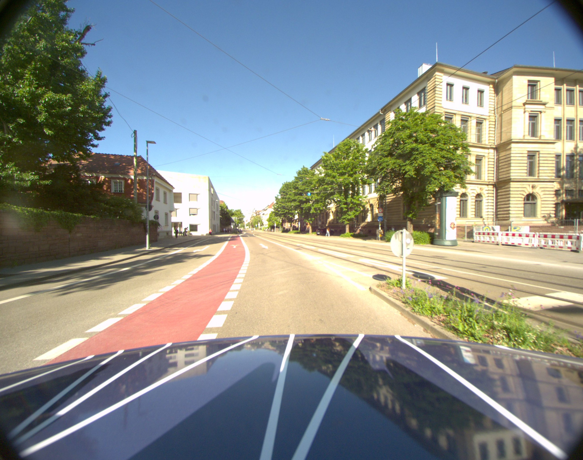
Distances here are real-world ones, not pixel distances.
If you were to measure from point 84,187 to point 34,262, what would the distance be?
28.8 feet

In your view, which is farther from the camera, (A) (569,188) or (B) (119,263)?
(A) (569,188)

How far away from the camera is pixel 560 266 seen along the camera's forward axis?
8.81m

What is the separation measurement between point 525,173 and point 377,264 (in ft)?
94.2

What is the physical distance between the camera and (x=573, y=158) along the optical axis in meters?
24.9

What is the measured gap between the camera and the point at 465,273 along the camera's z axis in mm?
7265

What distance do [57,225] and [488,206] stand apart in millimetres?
39523

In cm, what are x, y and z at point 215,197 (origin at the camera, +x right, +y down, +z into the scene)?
(-2275, -1019, 6059)

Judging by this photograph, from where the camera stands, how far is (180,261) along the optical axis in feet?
37.5

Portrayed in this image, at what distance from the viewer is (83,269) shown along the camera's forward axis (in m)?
9.28

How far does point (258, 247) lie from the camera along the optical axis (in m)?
17.8

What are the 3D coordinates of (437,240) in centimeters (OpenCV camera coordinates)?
(1200, 67, 1693)

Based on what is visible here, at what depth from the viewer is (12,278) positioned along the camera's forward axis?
288 inches

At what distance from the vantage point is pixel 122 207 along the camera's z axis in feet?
56.9

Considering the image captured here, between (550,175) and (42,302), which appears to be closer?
(42,302)

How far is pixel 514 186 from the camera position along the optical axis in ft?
77.3

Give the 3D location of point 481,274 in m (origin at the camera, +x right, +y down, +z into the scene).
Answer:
(6.50, 1.45, 7.06)

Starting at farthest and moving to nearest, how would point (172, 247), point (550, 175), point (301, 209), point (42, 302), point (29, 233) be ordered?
point (301, 209) > point (550, 175) > point (172, 247) > point (29, 233) > point (42, 302)

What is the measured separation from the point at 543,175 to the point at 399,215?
621 inches

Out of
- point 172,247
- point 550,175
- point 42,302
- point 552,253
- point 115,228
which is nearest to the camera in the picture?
point 42,302

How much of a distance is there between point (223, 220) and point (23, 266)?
72.2 metres

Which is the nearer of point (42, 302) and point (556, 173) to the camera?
point (42, 302)

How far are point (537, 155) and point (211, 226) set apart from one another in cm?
5593
